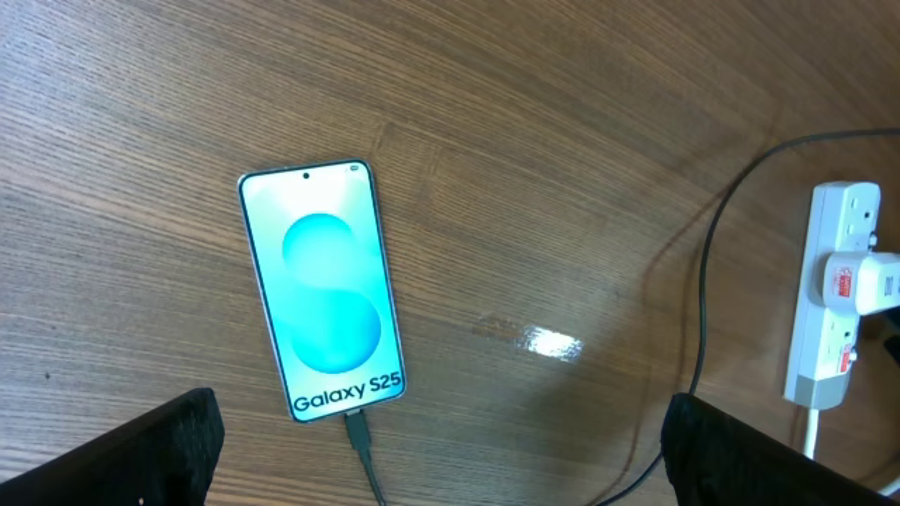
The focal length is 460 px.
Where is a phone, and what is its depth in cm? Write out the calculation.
Position in the image: (311, 204)
Edge pixels: (301, 166), (353, 408)
Size in the image = √((353 - 301)² + (408 - 166)²) = 248 px
Actual size ≈ 14.4 cm
Depth = focal length × actual size / size in the image = 460 × 14.4 / 248 = 26.7 cm
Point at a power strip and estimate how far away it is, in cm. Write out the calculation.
Position in the image: (845, 201)
Edge pixels: (815, 407), (848, 183)
Size in the image = √((848 - 815)² + (407 - 183)²) = 226 px
Actual size ≈ 20.2 cm
Depth = focal length × actual size / size in the image = 460 × 20.2 / 226 = 41.1 cm
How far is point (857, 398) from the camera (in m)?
0.469
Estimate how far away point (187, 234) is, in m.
0.236
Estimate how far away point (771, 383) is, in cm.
41.8
